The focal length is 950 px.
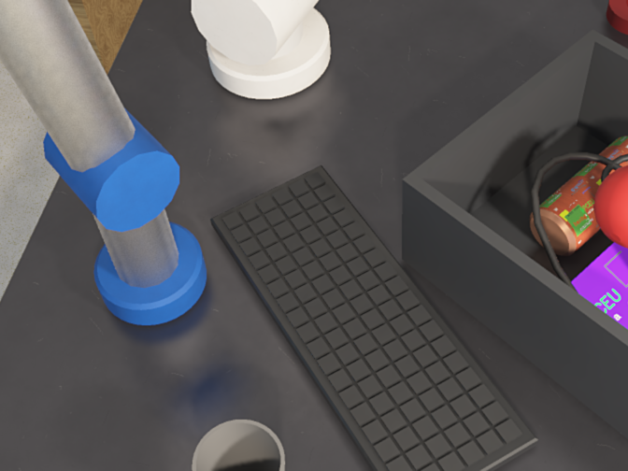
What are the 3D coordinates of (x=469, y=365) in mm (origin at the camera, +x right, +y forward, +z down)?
(136, 838, 114)

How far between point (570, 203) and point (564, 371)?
0.161m

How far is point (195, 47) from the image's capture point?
3.708 feet

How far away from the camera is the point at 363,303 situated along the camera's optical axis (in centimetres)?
88.0

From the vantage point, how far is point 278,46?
1001 millimetres

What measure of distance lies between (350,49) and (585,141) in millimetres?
289

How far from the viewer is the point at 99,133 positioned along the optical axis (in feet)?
2.350

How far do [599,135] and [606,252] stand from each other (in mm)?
181

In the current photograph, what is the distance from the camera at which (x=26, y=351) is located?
2.930 feet

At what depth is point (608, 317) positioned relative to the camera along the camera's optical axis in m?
0.736

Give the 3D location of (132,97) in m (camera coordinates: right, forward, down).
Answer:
(-0.208, 1.087, -0.158)

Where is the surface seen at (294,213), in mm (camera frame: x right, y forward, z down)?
(-19, 948, -22)

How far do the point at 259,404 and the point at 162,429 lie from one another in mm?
88

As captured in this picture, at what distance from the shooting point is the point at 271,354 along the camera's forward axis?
874 mm

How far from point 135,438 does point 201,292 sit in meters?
0.155

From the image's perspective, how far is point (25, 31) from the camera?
2.030 ft

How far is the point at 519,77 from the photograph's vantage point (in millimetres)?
1062

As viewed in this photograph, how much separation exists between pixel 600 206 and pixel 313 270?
0.875 feet
